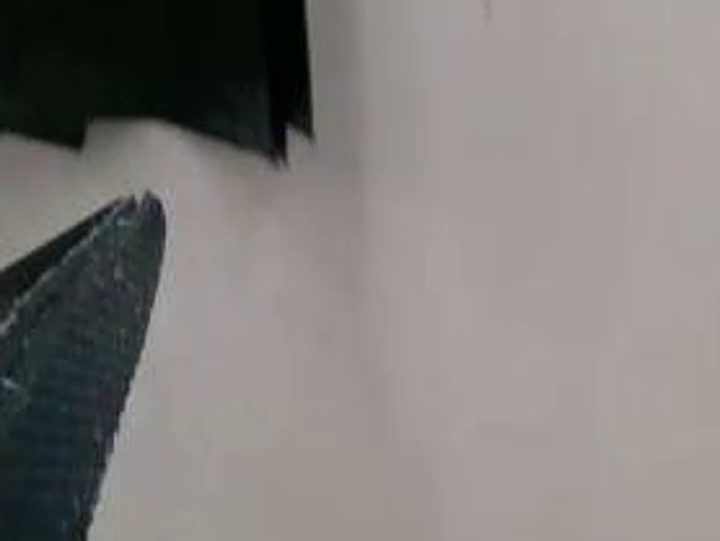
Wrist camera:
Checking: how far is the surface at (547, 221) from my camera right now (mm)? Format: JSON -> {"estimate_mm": 510}
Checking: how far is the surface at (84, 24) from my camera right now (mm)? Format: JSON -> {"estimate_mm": 498}
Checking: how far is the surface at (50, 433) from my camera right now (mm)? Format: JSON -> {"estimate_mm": 92}
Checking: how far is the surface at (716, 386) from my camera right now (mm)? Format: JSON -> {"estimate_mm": 523}
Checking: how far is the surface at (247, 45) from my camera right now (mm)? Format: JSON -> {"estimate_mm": 440}
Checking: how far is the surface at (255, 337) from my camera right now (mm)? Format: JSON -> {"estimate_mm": 575}
